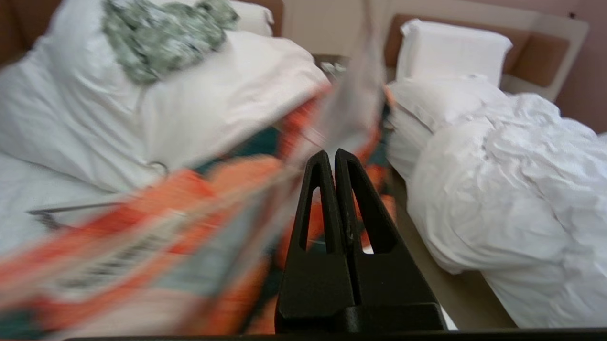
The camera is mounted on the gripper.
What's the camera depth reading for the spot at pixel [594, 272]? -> About 30.0 inches
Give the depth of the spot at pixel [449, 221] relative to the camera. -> About 45.1 inches
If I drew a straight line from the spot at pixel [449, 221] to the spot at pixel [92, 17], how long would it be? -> About 51.0 inches
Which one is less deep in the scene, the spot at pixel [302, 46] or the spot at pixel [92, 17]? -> The spot at pixel [92, 17]
